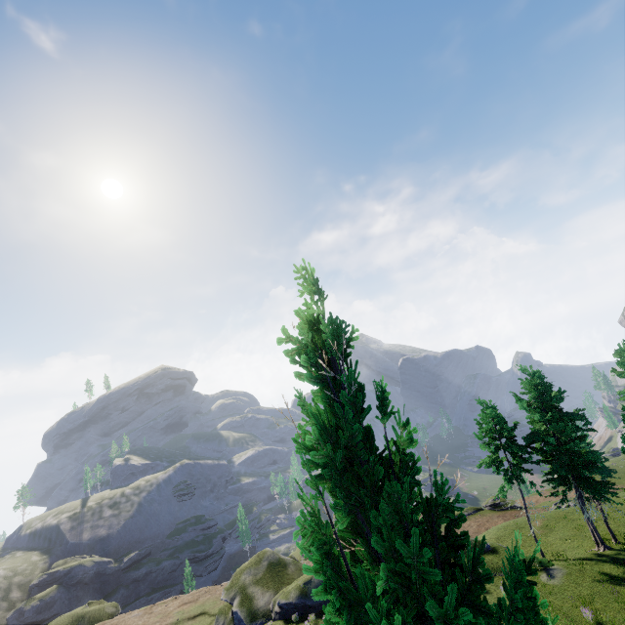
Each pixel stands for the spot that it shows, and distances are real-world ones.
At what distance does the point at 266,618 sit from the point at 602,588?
28.2 m

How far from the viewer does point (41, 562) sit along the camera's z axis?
77812 mm

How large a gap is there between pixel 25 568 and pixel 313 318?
11789 centimetres

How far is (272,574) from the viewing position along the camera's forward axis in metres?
34.5

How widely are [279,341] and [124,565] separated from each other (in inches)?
4298

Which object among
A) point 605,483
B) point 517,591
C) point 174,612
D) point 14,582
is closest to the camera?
point 517,591

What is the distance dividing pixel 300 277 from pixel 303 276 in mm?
32

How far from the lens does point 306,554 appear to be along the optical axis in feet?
7.43

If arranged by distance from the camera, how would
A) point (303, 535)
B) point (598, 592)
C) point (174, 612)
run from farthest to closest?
1. point (174, 612)
2. point (598, 592)
3. point (303, 535)

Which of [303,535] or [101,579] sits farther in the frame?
[101,579]

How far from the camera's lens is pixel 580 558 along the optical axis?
74.8ft

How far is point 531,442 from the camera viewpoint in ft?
84.3

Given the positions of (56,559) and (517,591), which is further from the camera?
(56,559)

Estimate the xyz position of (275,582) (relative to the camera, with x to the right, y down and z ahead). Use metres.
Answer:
(-3.93, 29.00, 33.56)

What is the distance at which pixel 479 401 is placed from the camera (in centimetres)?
2769

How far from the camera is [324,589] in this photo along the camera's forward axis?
2062mm

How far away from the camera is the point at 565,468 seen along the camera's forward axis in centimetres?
2298

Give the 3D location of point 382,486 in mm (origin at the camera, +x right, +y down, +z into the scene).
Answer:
(570, 1423, 2551)

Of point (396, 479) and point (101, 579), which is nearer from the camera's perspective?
point (396, 479)

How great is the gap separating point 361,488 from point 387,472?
0.46 meters

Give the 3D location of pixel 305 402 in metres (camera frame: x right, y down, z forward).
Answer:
(-0.06, 0.76, 2.61)

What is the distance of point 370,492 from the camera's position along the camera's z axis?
2420 mm

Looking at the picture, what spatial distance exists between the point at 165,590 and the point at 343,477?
10925 centimetres
